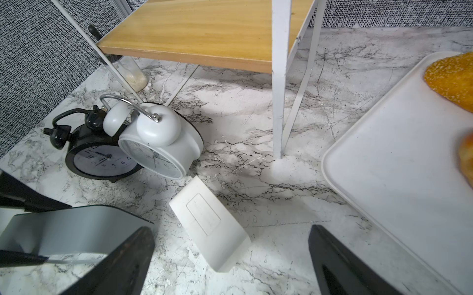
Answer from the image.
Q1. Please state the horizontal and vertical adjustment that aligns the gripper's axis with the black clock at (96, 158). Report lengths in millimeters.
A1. left 227 millimeters, down 57 millimeters

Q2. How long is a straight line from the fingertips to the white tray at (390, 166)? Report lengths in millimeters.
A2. 248 millimeters

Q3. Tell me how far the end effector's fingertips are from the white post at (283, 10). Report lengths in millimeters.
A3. 134 millimeters

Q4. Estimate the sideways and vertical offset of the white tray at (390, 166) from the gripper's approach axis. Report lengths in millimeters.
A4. right 212 millimeters, down 37 millimeters

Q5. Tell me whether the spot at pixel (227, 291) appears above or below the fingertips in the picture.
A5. below

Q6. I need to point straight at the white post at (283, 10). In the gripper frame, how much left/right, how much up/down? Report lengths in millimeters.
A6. right 32 millimeters, up 111 millimeters

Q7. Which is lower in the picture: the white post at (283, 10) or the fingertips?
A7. the fingertips

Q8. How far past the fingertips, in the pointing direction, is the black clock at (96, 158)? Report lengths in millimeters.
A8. 173 millimeters

